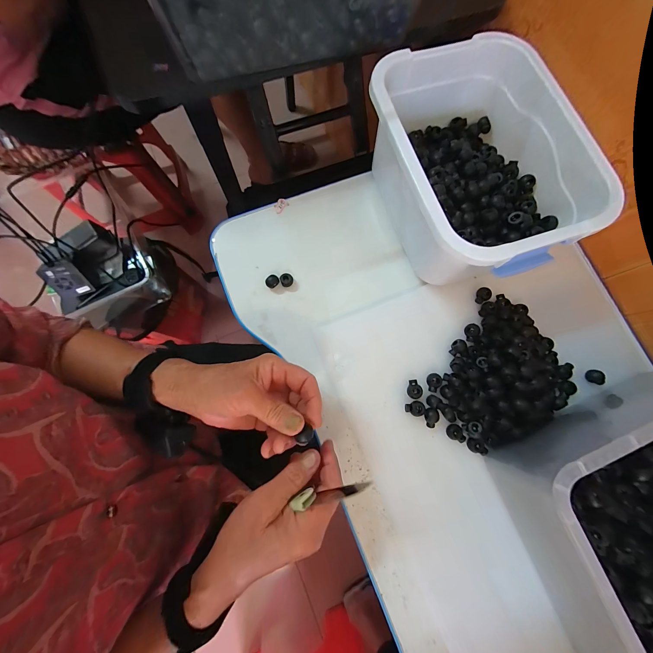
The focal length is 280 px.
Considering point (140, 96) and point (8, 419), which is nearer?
point (8, 419)

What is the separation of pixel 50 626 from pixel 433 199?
1.412ft

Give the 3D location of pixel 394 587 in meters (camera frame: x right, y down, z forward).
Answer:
(0.076, 0.291, 0.310)

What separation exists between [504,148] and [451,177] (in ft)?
0.308

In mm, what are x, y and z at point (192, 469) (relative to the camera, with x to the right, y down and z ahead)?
(-161, 173, 336)

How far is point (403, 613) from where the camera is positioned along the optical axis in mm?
302

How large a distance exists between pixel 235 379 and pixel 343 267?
21.0 cm

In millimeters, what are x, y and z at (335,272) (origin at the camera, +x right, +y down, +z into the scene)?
(12, -73, 379)

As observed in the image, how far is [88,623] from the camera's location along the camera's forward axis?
203 millimetres

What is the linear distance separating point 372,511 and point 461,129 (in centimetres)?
50.0

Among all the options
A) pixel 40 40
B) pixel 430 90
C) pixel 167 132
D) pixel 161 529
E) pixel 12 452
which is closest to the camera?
pixel 12 452

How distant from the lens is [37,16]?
1.433ft

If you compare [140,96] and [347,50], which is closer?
[347,50]

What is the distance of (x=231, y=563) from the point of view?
0.217m

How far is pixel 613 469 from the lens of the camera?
266mm

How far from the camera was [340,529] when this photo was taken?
1.029 m

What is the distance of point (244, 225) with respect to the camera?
38.4 cm

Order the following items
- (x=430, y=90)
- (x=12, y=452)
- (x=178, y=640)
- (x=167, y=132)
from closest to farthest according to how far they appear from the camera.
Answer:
(x=12, y=452) → (x=178, y=640) → (x=430, y=90) → (x=167, y=132)

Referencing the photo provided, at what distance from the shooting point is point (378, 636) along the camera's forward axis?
71.8cm

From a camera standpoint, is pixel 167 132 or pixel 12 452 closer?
pixel 12 452

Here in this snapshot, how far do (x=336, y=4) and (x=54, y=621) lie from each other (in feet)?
1.868

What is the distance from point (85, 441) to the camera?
244mm

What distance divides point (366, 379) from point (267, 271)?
0.190m
